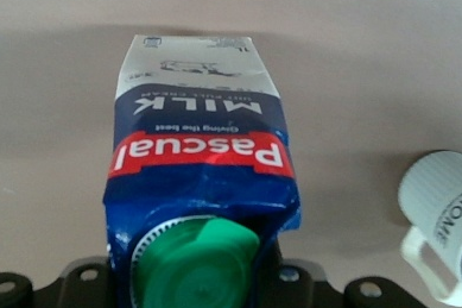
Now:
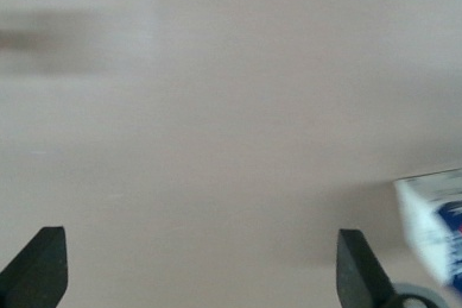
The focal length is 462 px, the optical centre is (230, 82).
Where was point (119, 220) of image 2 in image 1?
out of view
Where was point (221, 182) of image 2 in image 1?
[66, 130]
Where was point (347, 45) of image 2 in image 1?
out of view
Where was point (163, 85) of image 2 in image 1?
out of view
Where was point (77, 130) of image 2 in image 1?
out of view
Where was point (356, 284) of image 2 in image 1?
on the gripper
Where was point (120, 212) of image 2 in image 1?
out of view
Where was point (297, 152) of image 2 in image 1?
hidden
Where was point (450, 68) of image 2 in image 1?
out of view
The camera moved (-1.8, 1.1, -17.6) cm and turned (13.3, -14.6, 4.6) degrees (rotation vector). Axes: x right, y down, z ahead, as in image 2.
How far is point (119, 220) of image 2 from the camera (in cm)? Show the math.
Match in image 1: out of view, so can't triangulate
Estimated depth ≈ 55.1 cm
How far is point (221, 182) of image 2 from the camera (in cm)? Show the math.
Match in image 1: (66, 130)
Lens distortion: small
Without the rotation = (66, 130) rotated by (-13.3, 14.6, -4.6) degrees = (194, 246)
Disparity in y = 246 − 182 = 64 px
Pixels from centre = 246 − 82 = 164 px
Depth = (focal length × move down − pixels from centre × move ahead) / disparity = (462 × 1.1 − 164 × (-17.6)) / 64 = (508.2 − (-2886.4)) / 64 = 3394.6 / 64 = 53.0 cm
